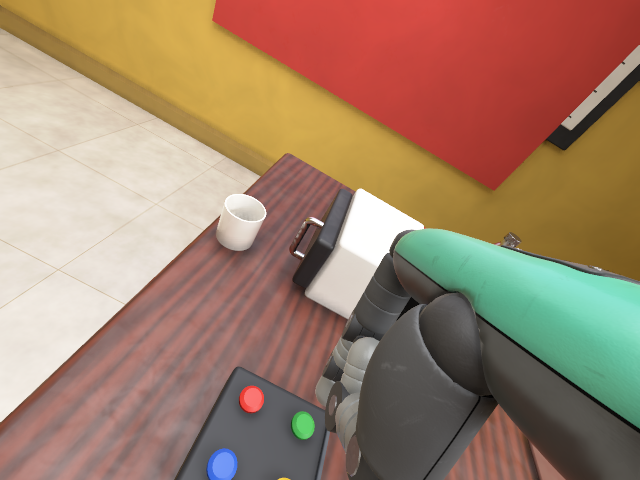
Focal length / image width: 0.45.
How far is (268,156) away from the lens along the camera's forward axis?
2.38m

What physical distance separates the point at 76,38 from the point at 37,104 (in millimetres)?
758

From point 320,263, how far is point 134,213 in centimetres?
141.8

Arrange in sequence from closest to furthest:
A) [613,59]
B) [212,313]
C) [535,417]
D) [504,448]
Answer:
[535,417] → [212,313] → [504,448] → [613,59]

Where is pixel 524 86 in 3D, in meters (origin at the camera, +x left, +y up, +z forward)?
(-1.156, 0.868, 1.712)

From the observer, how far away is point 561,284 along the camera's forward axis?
0.07 m

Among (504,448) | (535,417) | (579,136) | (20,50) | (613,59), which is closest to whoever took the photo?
(535,417)

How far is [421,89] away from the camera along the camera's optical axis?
1841 millimetres

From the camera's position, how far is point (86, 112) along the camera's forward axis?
2.01 metres

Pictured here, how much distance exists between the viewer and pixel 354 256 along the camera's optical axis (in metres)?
0.58

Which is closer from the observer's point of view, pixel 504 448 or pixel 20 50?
pixel 504 448

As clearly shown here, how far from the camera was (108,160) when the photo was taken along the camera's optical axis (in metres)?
1.79

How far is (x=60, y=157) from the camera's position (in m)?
1.65

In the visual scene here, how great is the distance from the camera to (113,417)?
38.9 centimetres

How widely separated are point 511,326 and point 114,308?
1481 millimetres

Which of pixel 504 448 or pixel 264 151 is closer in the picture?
pixel 504 448

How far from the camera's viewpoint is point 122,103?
226.4 cm

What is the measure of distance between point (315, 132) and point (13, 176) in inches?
66.11

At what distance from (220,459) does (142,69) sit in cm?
270.6

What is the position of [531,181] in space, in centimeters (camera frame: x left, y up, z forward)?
(-140.8, 38.9, 201.6)

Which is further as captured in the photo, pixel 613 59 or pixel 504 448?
pixel 613 59

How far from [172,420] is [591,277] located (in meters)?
0.49

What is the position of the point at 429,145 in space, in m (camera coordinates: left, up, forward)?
(-0.725, 0.626, 2.005)
